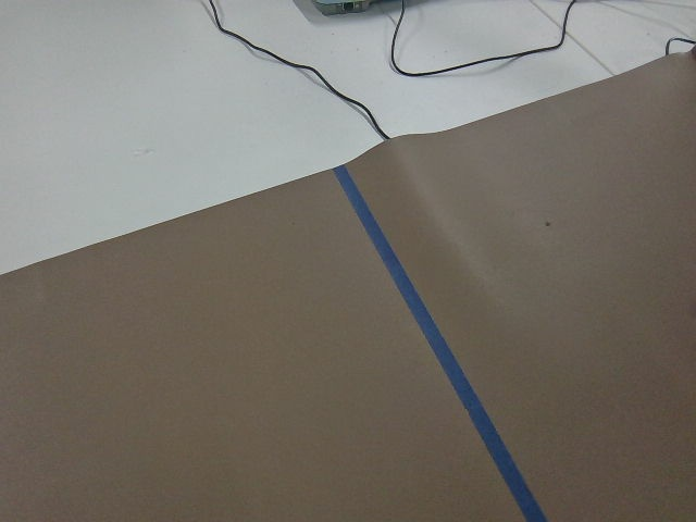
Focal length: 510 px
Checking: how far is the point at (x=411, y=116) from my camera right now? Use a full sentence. The range from the camera to the point at (x=411, y=116) is 59.3 centimeters.
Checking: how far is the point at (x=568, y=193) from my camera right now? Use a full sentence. The range from the camera to the point at (x=568, y=193) is 39.2 centimeters.
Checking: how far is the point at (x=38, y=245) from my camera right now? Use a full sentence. The range from the camera to the point at (x=38, y=245) is 49.9 centimeters.
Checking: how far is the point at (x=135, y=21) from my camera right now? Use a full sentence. The range from the camera to the point at (x=135, y=21) is 70.3 centimeters.
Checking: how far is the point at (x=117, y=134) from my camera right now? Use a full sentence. The range from the camera to the point at (x=117, y=134) is 58.2 centimeters.
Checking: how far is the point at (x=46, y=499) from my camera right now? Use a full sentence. The range from the camera to the point at (x=46, y=499) is 28.3 centimeters.
